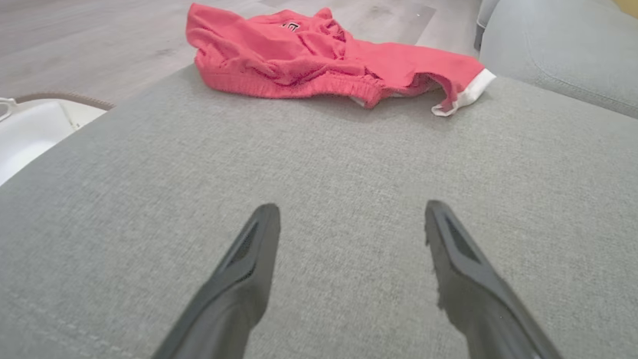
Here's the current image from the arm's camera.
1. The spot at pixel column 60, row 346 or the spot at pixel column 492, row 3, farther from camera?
the spot at pixel column 492, row 3
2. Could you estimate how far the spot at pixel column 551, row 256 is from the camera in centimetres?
about 21.8 cm
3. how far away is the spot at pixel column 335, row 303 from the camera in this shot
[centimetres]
about 18.9 cm
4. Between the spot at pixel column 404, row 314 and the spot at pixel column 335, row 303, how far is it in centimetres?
about 3.6 cm
